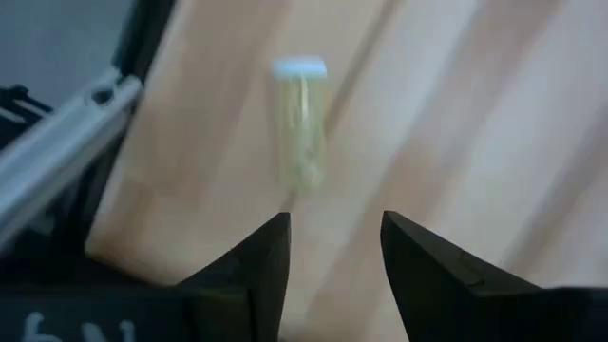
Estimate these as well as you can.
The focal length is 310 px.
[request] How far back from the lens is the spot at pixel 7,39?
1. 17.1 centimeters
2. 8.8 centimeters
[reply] 1
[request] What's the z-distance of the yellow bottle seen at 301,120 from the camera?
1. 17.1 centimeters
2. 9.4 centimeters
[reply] 1
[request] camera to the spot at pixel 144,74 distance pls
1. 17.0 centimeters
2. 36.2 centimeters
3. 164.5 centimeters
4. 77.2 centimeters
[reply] 1
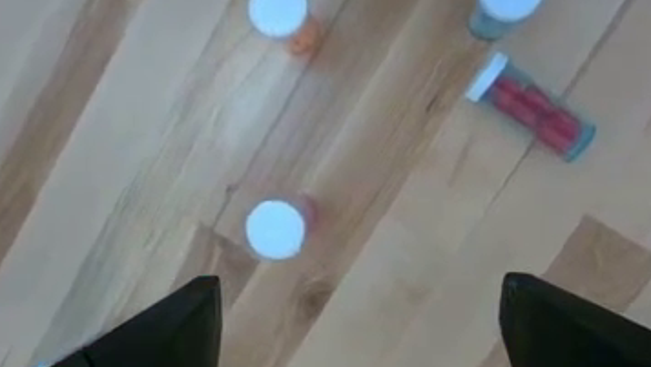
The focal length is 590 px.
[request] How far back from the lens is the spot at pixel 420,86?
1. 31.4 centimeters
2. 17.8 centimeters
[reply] 1
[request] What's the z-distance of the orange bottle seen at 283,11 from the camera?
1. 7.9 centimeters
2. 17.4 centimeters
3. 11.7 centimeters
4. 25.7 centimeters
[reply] 4
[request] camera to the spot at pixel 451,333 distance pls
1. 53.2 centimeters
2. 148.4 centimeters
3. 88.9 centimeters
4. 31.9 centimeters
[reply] 4
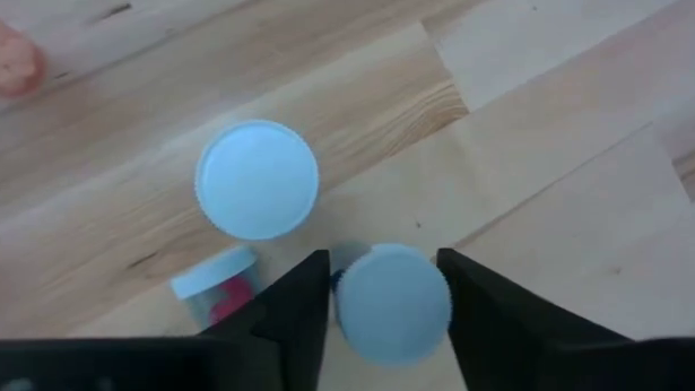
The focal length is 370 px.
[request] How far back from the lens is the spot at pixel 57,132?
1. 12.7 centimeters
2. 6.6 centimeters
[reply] 1
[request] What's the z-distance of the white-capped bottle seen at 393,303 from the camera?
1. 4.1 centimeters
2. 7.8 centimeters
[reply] 2
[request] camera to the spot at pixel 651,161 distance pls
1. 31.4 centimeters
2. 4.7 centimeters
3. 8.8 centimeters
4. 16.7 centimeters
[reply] 4
